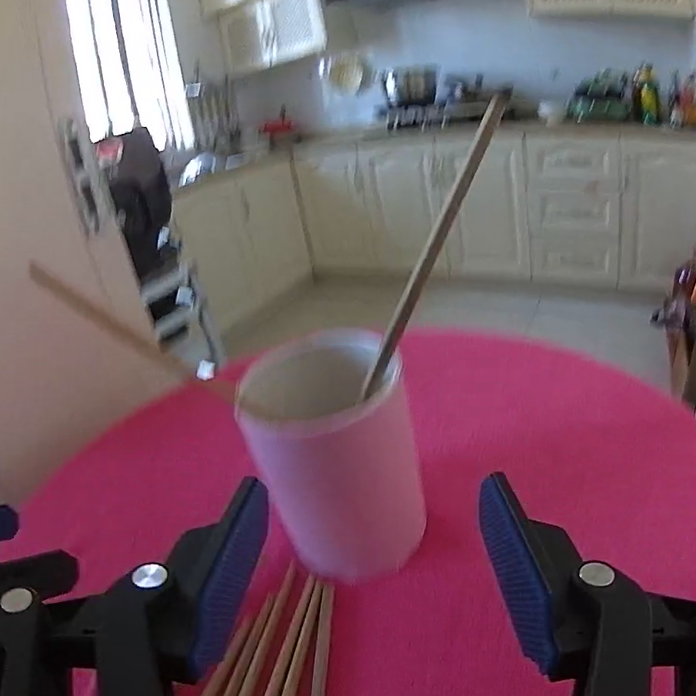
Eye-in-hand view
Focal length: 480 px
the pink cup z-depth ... 20.1 cm.
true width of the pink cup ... 7.5 cm.
